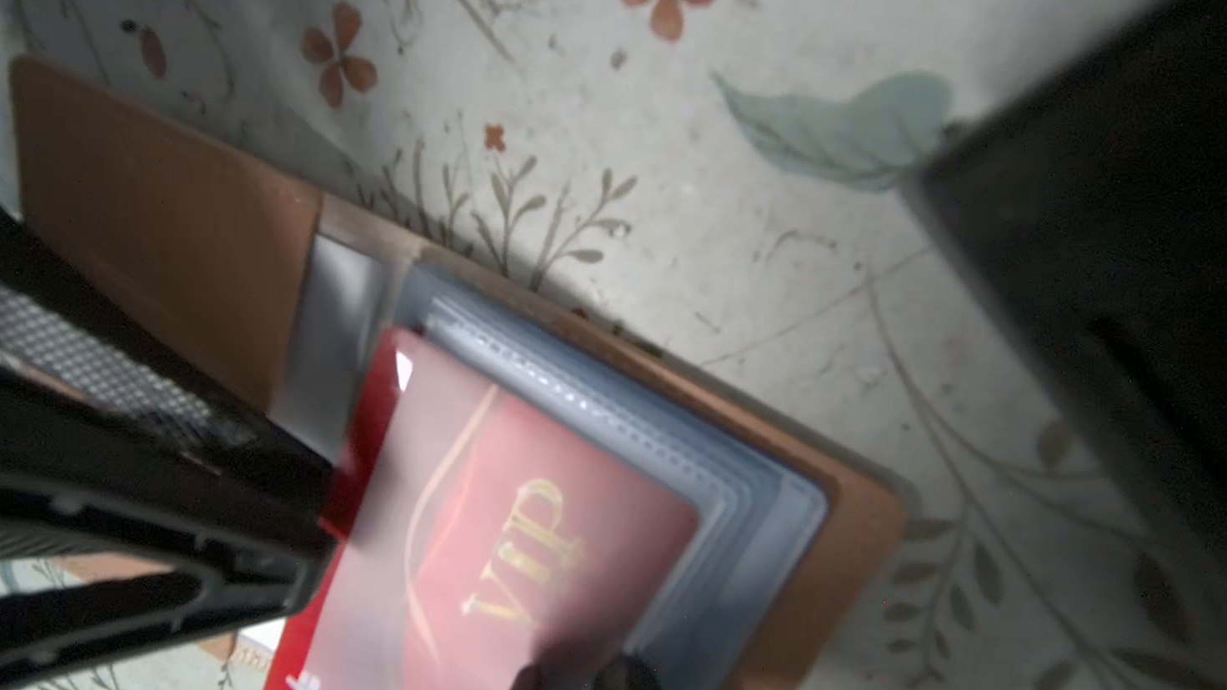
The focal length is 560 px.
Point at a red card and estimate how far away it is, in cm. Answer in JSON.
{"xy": [511, 548], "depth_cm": 9.2}
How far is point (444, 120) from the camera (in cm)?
8.9
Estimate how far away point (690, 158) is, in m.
0.079
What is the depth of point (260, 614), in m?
0.086
